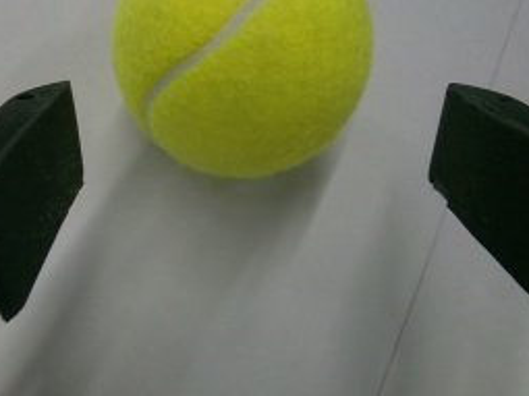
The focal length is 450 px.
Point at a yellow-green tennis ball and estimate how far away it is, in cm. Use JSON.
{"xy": [245, 34], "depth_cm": 9.0}
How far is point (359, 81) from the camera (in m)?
0.107
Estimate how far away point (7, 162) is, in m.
0.073
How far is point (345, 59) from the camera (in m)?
0.099
